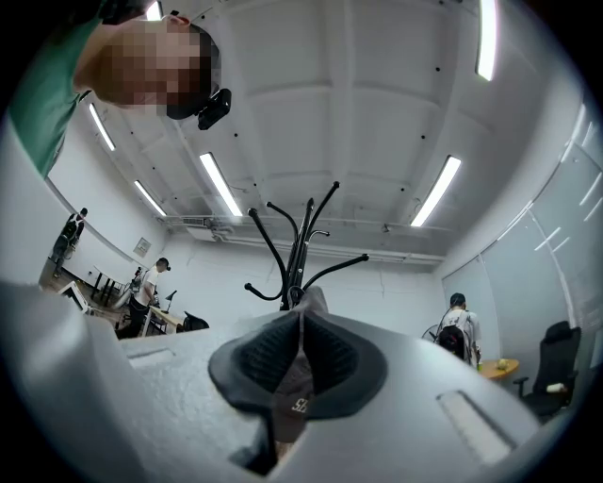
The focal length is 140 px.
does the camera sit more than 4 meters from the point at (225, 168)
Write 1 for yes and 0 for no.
0

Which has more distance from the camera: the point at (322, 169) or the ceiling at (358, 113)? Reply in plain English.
Looks like the point at (322, 169).

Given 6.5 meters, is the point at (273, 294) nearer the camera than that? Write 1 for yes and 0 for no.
1

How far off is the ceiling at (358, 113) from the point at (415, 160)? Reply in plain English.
Around 1.32 meters.

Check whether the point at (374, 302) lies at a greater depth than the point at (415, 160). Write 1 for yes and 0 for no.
1

